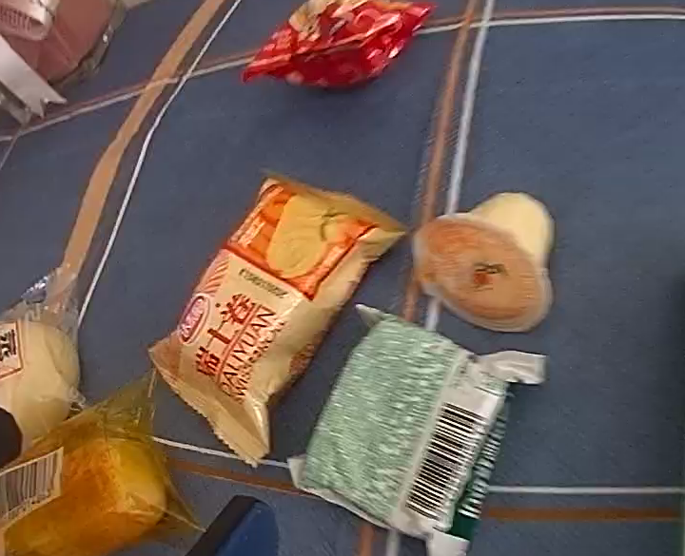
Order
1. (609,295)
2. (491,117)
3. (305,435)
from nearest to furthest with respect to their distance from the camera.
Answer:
(609,295) → (305,435) → (491,117)

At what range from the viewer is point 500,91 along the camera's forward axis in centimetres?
24.4

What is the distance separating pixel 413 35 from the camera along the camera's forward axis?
288mm

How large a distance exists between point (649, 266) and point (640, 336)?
2.7cm

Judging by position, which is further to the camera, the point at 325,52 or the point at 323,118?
the point at 323,118

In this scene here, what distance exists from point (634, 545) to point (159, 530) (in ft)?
0.57

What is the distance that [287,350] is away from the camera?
0.20 metres

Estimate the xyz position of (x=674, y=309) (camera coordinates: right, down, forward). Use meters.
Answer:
(0.107, 0.009, 0.168)

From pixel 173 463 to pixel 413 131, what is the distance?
17.3cm

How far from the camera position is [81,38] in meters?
0.46

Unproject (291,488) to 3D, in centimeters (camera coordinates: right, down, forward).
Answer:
(-2.1, 7.3, 19.9)

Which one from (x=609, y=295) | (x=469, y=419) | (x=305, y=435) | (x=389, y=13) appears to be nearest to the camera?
(x=469, y=419)

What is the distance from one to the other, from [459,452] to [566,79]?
17.1 centimetres

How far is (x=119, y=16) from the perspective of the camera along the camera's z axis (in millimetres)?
500

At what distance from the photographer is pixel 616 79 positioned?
22.3cm

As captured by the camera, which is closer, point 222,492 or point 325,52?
point 222,492

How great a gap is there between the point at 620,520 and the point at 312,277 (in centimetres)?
12.9

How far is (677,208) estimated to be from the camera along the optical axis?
0.603 feet

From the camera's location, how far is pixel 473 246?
0.18 meters

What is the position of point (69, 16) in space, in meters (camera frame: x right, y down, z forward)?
(-0.252, -0.222, 0.434)

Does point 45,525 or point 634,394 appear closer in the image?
point 634,394

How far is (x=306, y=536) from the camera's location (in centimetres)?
18.8

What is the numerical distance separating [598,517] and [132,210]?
0.28 m
